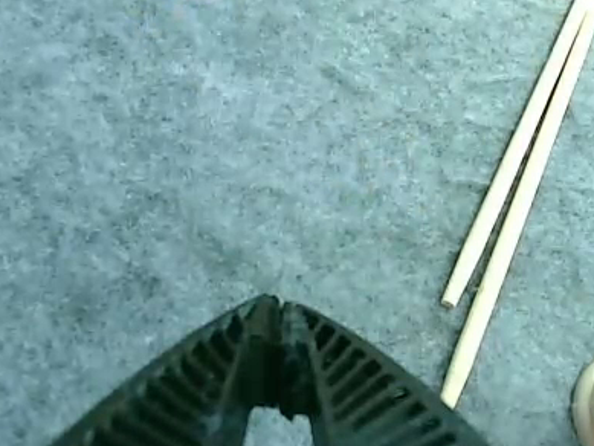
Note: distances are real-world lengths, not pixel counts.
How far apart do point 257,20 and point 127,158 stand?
2.70 inches

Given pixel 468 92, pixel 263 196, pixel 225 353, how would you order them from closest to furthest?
1. pixel 225 353
2. pixel 263 196
3. pixel 468 92

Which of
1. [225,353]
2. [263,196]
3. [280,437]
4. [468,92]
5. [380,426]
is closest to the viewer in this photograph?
[380,426]

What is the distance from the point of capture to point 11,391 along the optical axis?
0.168m

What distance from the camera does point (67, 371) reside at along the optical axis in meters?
0.172

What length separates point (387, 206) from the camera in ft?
0.675

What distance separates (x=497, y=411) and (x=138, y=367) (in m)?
0.093

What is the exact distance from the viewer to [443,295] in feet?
0.636

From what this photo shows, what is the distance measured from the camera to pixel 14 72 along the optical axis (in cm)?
20.9

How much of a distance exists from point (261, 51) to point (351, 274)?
0.271 feet

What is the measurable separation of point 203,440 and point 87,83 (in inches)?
5.80

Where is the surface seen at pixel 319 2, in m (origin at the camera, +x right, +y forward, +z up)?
(0.008, 0.240, 0.078)

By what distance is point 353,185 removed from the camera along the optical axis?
0.680 feet

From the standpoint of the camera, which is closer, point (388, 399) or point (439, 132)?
point (388, 399)

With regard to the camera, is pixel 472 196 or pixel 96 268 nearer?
pixel 96 268

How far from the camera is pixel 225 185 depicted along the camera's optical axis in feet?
0.659

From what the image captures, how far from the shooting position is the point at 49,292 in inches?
7.08

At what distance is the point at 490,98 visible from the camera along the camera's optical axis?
23.1 centimetres

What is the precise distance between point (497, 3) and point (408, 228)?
0.350 ft

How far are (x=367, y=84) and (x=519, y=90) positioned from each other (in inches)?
2.16

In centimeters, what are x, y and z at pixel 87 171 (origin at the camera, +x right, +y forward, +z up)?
(-5.9, 19.7, 1.5)

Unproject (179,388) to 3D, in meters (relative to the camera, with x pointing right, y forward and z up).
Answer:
(-0.017, 0.102, -0.024)
